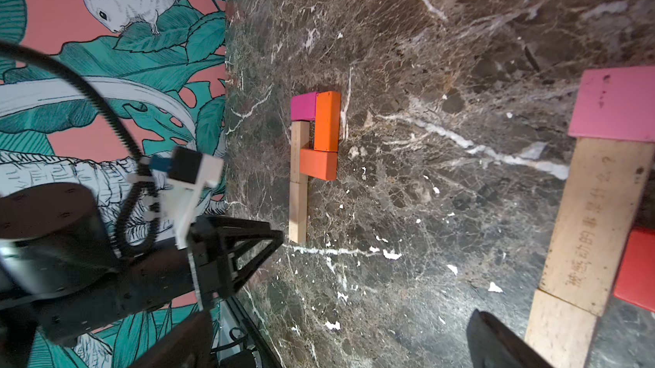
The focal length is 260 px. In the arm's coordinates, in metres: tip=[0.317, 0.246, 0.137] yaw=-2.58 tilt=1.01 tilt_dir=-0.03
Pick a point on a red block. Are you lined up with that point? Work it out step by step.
Red block: pixel (645, 280)
Spot straight below the gripper: (491, 263)
Offset right in the picture ≈ 0.067 m
Offset up in the picture ≈ 0.011 m (measured parallel to the ground, though from here the point appears below the landing spot)
Picture right, in the arm's axes = (cos(yaw), sin(yaw)) = (cos(-2.58), sin(-2.58)) = (-0.846, -0.533)
Picture up, in the arm's axes = (-sin(yaw), cos(yaw)) = (0.533, -0.846)
Move = offset right × picture right + offset up × picture up = 0.067 × (-0.846, -0.533) + 0.011 × (0.533, -0.846) = (-0.051, -0.045) m
New position = tip + move = (0.317, 0.246) + (-0.051, -0.045) = (0.266, 0.201) m
Distance to move = √((-0.051)² + (-0.045)²) = 0.068 m
Lined up (within 0.02 m)? 0.068 ≥ 0.02, so no
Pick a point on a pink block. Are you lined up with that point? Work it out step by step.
Pink block: pixel (640, 94)
Spot straight below the gripper: (491, 263)
Offset right in the picture ≈ 0.067 m
Offset up in the picture ≈ 0.083 m
Picture right, in the arm's axes = (cos(yaw), sin(yaw)) = (cos(-2.58), sin(-2.58)) = (-0.846, -0.533)
Picture up, in the arm's axes = (-sin(yaw), cos(yaw)) = (0.533, -0.846)
Move = offset right × picture right + offset up × picture up = 0.067 × (-0.846, -0.533) + 0.083 × (0.533, -0.846) = (-0.012, -0.106) m
New position = tip + move = (0.317, 0.246) + (-0.012, -0.106) = (0.305, 0.140) m
Distance to move = √((-0.012)² + (-0.106)²) = 0.107 m
Lined up (within 0.02 m)? 0.107 ≥ 0.02, so no
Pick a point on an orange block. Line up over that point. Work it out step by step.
Orange block: pixel (329, 99)
Spot straight below the gripper: (491, 263)
Offset right in the picture ≈ -0.151 m
Offset up in the picture ≈ 0.132 m
Picture right, in the arm's axes = (cos(yaw), sin(yaw)) = (cos(-2.58), sin(-2.58)) = (-0.846, -0.533)
Picture up, in the arm's axes = (-sin(yaw), cos(yaw)) = (0.533, -0.846)
Move = offset right × picture right + offset up × picture up = -0.151 × (-0.846, -0.533) + 0.132 × (0.533, -0.846) = (0.198, -0.031) m
New position = tip + move = (0.317, 0.246) + (0.198, -0.031) = (0.515, 0.215) m
Distance to move = √(0.198² + (-0.031)²) = 0.200 m
Lined up before moving (within 0.02 m)? 0.200 ≥ 0.02, so no
